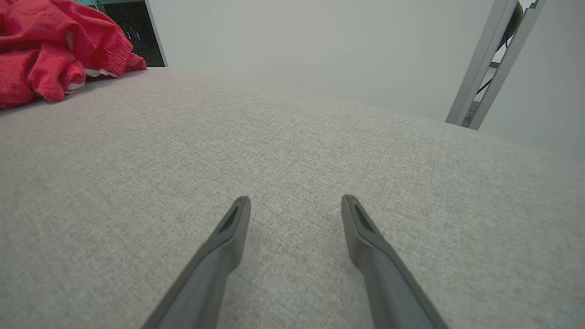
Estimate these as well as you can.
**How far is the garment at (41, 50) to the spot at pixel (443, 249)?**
43.1 cm

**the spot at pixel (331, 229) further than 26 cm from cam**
Nope

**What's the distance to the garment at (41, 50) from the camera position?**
25.0 cm

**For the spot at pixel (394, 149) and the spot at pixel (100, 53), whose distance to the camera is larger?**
The spot at pixel (100, 53)

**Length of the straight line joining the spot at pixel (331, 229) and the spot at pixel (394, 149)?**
9.5 cm

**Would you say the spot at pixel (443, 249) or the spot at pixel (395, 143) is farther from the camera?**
The spot at pixel (395, 143)

